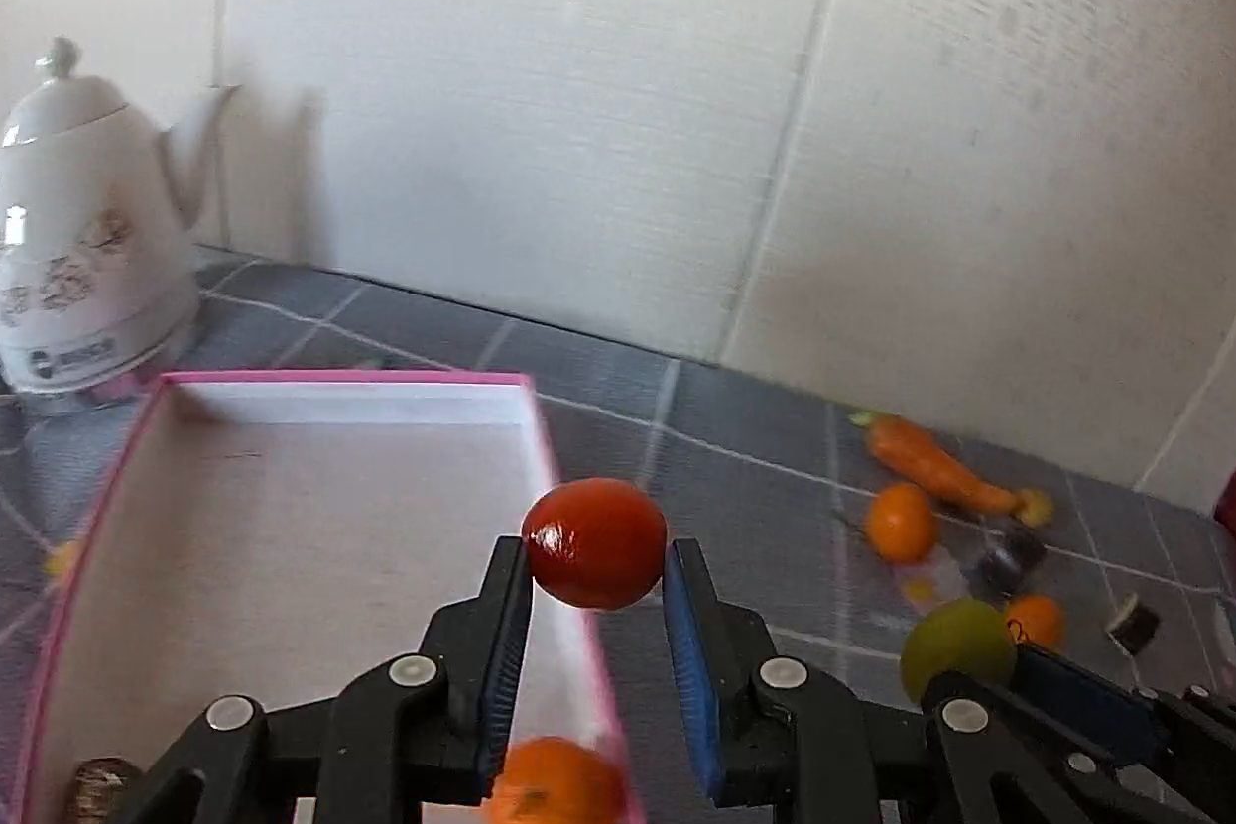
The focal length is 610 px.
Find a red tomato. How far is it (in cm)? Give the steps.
Position in the image: (595, 544)
Edges: (581, 480), (614, 610)
Size in the image = √((614 - 581)² + (610 - 480)²) = 134 px
True size ≈ 2.8 cm
Distance = focal length × true size / size in the image = 610 × 2.8 / 134 = 12.7 cm
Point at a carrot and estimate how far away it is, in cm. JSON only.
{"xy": [935, 463], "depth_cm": 31.3}
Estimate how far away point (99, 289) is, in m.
0.234
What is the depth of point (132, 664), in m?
0.162
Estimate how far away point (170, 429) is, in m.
0.249
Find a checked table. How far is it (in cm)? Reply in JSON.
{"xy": [747, 438], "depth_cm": 33.6}
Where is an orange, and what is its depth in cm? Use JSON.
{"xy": [556, 800], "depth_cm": 13.6}
